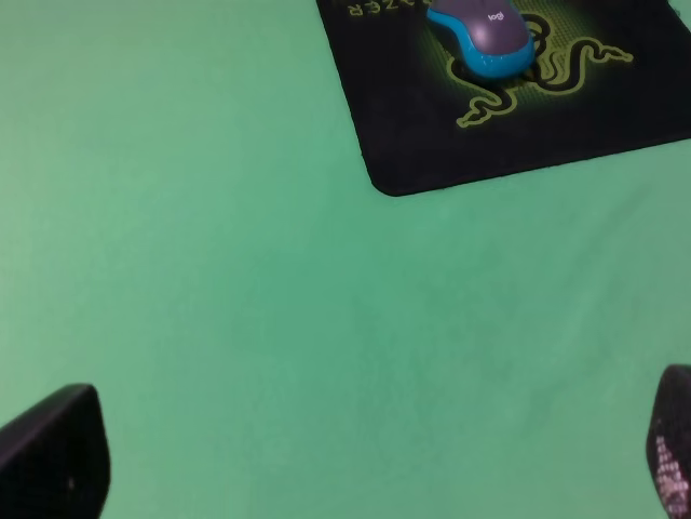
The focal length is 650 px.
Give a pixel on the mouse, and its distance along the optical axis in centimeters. x=486, y=34, 47.9 cm
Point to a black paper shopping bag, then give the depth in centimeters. No black paper shopping bag in view, so I can't say.
